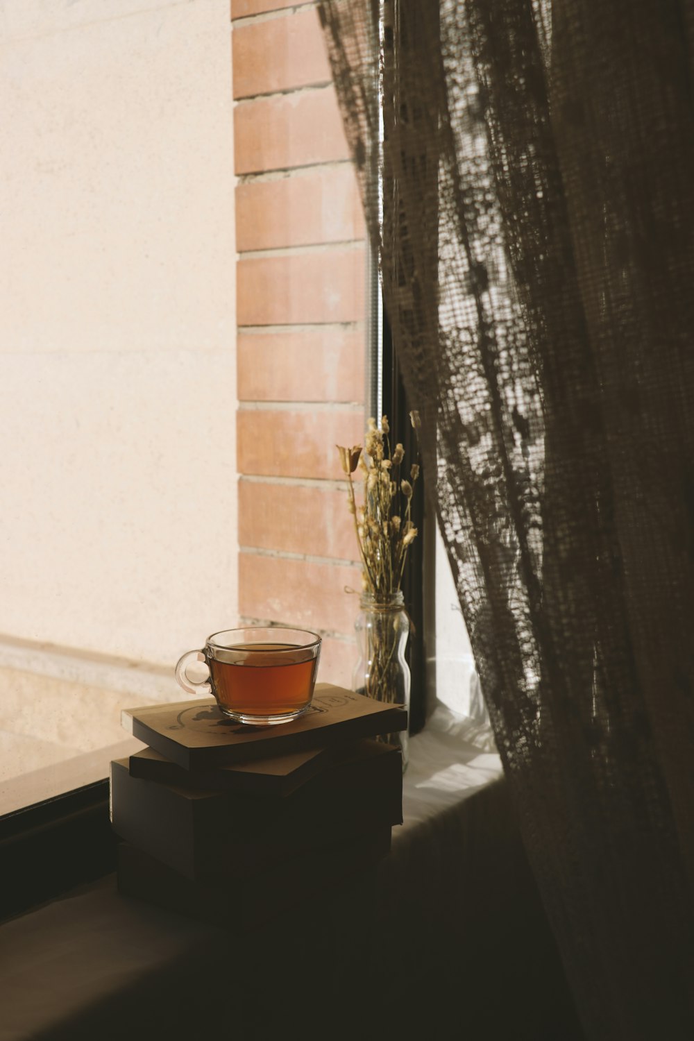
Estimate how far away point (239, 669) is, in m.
0.826
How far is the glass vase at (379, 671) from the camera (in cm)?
110.3
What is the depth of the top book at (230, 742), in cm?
81.0
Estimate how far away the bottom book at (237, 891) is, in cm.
77.7
